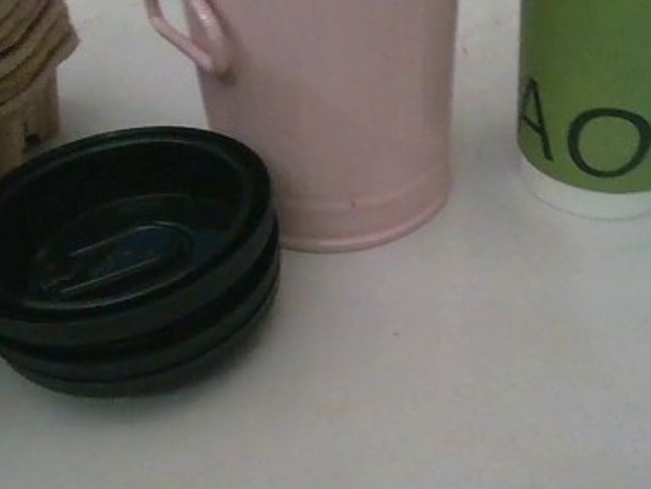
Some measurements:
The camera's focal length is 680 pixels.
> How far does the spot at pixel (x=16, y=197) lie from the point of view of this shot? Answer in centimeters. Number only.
21.3
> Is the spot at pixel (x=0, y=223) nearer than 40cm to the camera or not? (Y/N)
Y
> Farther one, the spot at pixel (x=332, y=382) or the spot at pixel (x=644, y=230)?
spot at pixel (x=644, y=230)
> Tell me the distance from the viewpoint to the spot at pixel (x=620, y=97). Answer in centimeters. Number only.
20.9
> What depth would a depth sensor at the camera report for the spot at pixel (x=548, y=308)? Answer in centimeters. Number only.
21.3
